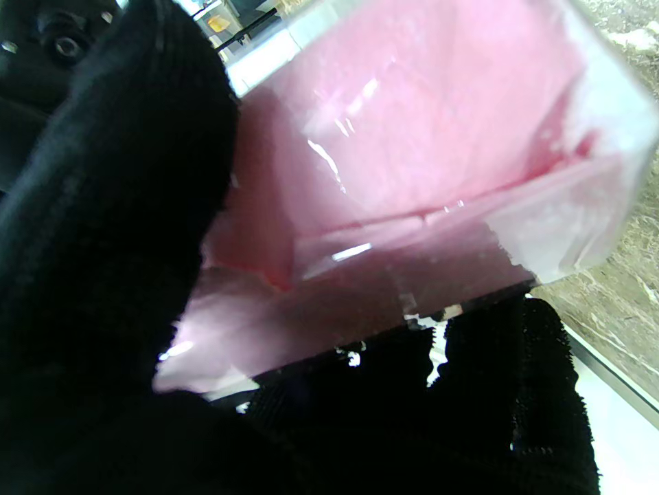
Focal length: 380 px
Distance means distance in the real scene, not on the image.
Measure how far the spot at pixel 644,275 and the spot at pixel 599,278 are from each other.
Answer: 6.1 cm.
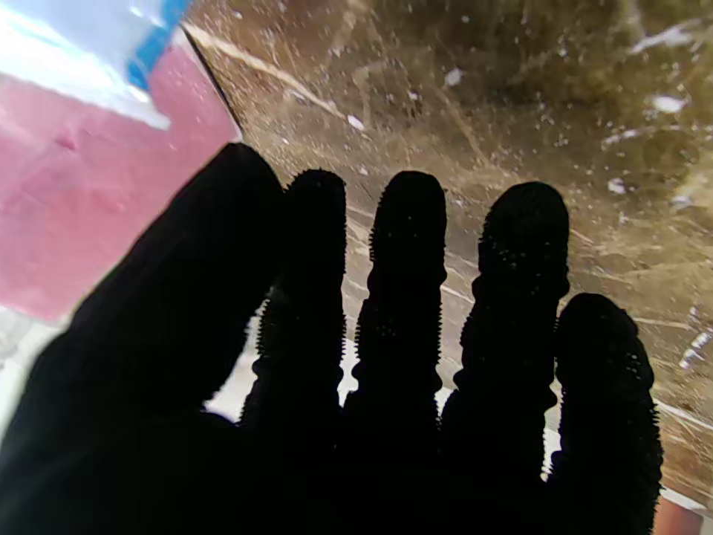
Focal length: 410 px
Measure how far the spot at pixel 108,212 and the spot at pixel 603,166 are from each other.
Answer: 15.3 cm.
